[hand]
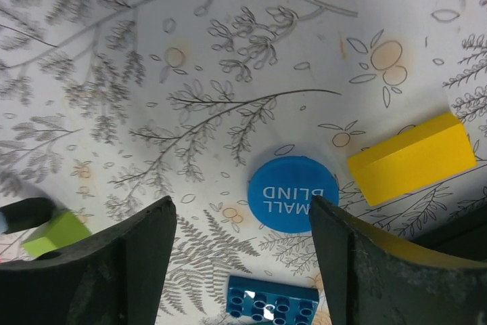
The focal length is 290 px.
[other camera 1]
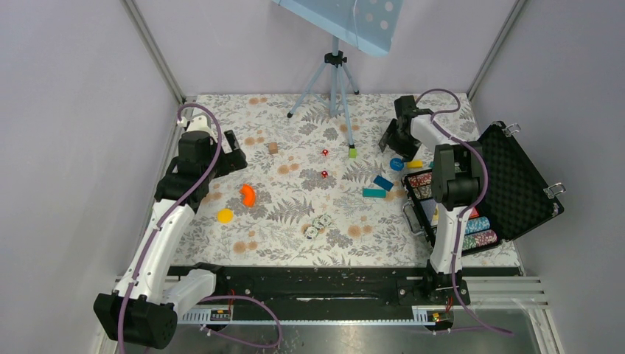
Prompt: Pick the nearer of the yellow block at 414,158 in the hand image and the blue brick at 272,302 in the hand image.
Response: yellow block

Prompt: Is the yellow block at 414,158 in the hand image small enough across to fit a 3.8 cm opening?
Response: Yep

